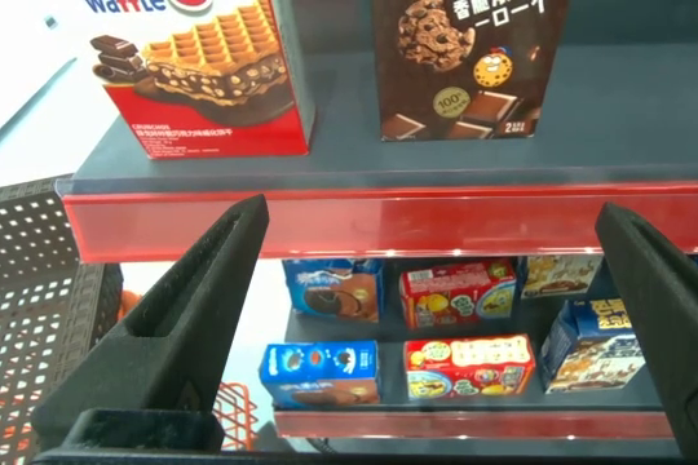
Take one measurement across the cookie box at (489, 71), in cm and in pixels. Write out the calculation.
True size ≈ 8.8 cm
Edge pixels: (376, 71), (551, 71)
Size in the image = 551 − 376 = 175 px
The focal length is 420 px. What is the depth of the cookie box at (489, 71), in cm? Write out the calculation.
Distance from the camera = focal length × true size / size in the image = 420 × 8.8 / 175 = 21.1 cm
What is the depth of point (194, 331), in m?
0.084
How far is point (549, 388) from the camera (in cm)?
53.3
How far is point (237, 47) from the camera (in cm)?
19.5
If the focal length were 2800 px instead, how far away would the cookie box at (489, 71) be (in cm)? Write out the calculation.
Distance from the camera = focal length × true size / size in the image = 2800 × 8.8 / 175 = 140.8 cm
